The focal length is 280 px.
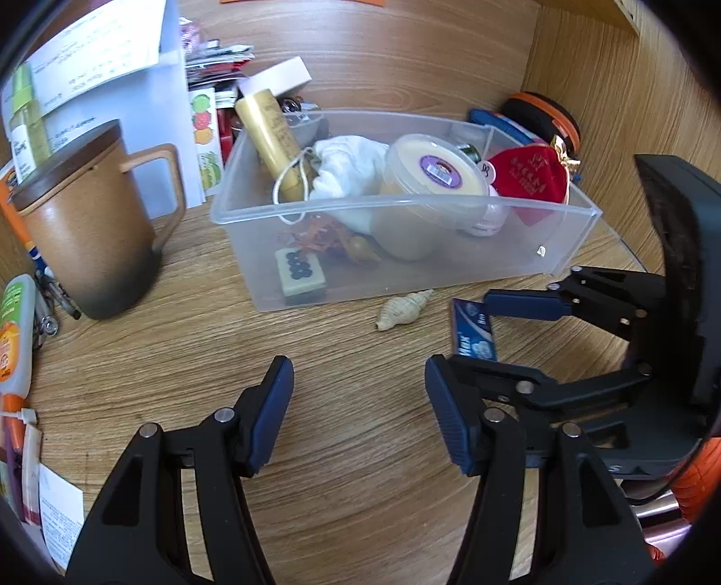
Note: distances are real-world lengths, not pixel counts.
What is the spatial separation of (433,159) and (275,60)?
266mm

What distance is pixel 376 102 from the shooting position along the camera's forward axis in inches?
13.25

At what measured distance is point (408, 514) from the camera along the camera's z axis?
0.307ft

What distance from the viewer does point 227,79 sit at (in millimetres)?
170

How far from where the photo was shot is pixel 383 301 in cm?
17.2

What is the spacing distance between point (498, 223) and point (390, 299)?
0.08 meters

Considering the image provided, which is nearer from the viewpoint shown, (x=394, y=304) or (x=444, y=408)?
(x=444, y=408)

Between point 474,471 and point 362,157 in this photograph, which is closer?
point 474,471

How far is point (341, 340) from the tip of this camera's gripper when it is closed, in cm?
2.4

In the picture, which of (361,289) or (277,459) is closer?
(277,459)

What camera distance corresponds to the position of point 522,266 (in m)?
0.19

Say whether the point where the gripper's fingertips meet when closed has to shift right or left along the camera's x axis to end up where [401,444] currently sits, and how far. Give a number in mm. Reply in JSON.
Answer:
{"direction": "right", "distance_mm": 20}

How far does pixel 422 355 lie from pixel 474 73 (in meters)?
0.48

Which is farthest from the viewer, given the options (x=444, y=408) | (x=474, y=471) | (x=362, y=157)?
(x=362, y=157)

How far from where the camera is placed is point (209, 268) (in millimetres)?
175

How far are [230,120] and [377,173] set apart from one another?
169 millimetres

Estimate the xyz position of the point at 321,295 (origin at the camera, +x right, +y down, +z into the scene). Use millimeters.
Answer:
(-22, 2, 157)

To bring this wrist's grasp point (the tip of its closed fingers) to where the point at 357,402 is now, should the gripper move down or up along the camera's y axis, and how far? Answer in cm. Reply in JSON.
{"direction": "down", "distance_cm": 2.0}

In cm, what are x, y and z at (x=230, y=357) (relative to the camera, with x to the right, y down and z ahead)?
(-7.1, 3.6, 13.6)

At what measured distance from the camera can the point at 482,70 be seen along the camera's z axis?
0.33 metres

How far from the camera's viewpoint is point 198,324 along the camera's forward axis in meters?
0.15

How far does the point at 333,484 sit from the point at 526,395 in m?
0.09

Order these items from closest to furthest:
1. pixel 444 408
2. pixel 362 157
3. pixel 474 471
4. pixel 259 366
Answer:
pixel 474 471
pixel 444 408
pixel 259 366
pixel 362 157

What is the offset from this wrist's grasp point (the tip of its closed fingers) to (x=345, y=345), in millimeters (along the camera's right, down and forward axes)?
(-8, -5, 19)

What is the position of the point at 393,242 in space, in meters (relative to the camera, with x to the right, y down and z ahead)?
(0.016, -0.024, 0.135)

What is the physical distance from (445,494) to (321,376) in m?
0.09

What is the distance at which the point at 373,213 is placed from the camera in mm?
118
